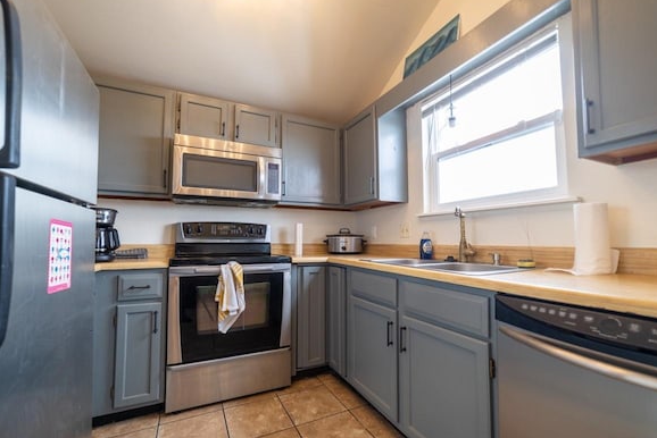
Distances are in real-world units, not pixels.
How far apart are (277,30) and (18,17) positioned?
183cm

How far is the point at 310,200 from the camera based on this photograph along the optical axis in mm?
2603

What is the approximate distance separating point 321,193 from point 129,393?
6.47 feet

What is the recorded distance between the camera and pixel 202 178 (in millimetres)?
2115

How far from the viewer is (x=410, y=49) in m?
2.40

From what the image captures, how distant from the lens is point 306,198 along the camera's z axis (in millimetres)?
2582

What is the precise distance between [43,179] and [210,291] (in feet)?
4.14

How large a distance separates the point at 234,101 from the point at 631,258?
2.70 metres

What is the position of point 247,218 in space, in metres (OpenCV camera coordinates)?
(-0.74, 0.00, 2.57)

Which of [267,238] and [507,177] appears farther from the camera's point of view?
[267,238]

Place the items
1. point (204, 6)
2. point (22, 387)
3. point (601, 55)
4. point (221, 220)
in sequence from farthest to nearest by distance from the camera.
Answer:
point (221, 220) → point (204, 6) → point (601, 55) → point (22, 387)

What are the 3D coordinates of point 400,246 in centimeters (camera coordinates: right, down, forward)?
(60, 24, 237)

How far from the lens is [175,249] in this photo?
2.25m

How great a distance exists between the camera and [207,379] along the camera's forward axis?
70.7 inches

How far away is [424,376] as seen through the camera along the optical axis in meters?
1.30

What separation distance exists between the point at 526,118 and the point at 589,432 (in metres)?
1.48

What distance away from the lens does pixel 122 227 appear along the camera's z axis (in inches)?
86.3

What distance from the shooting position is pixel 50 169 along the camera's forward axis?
2.54ft

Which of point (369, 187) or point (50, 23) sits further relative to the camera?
point (369, 187)

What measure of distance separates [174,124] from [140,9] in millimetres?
710

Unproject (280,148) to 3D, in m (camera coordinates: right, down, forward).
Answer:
(-0.42, -0.61, 2.49)

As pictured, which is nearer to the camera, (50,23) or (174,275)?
(50,23)

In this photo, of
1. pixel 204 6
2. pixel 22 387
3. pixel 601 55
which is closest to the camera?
pixel 22 387
